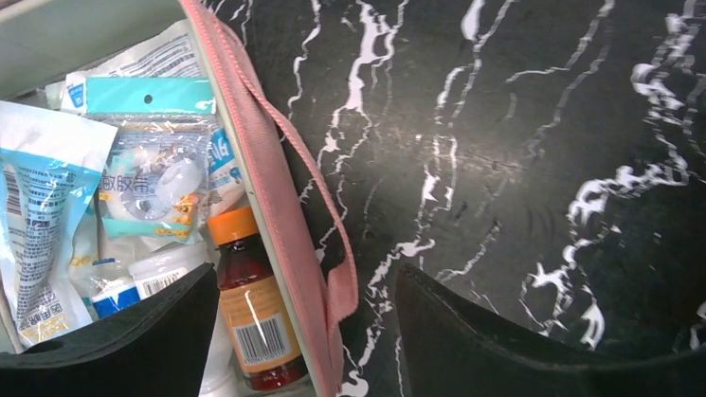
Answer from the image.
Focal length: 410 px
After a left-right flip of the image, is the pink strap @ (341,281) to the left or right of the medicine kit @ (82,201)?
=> Left
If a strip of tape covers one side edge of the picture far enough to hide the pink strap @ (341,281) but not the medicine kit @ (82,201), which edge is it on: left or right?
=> Right
